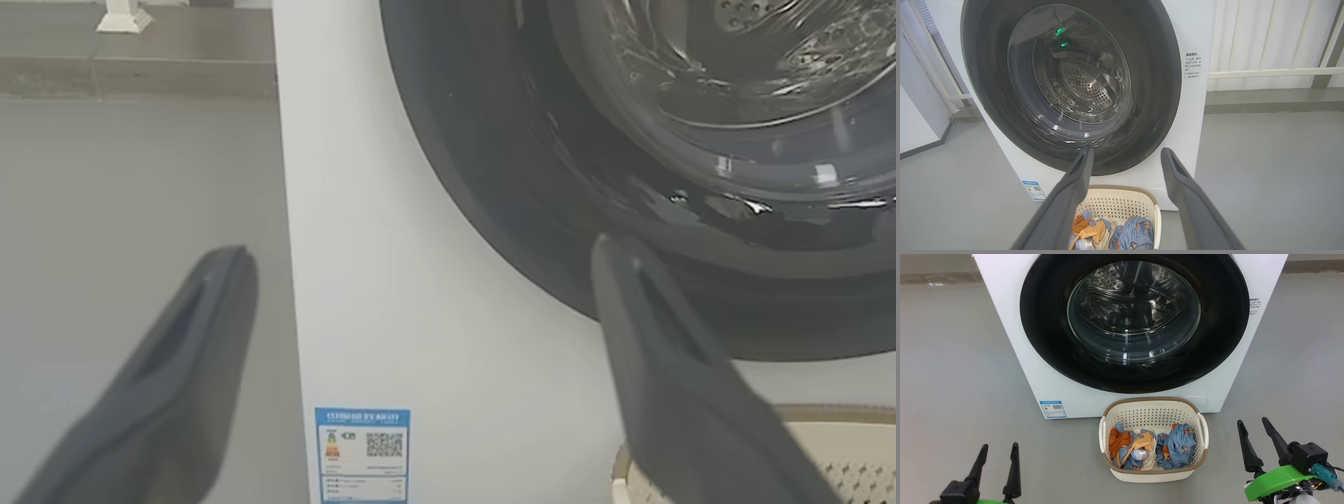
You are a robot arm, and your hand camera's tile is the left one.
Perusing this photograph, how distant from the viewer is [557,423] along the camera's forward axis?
0.58 m

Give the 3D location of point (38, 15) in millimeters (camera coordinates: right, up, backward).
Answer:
(-628, 361, -1176)

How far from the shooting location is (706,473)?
77 millimetres

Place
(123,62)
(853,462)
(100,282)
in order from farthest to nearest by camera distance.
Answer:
(123,62) → (100,282) → (853,462)

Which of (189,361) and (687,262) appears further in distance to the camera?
(687,262)

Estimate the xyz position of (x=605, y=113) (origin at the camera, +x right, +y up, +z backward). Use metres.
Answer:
(0.091, 0.079, -0.450)

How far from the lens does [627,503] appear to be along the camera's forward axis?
498mm

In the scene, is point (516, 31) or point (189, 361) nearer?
point (189, 361)

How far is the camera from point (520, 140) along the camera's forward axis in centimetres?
41.6

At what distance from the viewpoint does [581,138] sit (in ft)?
1.42

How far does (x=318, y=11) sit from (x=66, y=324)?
1.791 ft

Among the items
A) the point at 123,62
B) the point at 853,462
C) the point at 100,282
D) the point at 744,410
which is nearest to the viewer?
the point at 744,410

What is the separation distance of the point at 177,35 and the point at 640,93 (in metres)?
0.86

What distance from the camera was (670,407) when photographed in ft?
0.27

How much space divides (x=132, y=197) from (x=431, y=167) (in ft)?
2.15

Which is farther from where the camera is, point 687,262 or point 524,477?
point 524,477

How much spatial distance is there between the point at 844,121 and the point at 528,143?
8.83 inches

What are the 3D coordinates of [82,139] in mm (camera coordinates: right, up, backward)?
(-510, 156, -1094)

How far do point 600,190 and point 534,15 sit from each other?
10.5cm

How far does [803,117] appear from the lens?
0.50 m

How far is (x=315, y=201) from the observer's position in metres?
0.46

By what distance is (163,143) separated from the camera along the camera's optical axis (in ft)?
3.56

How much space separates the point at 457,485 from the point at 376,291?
193mm
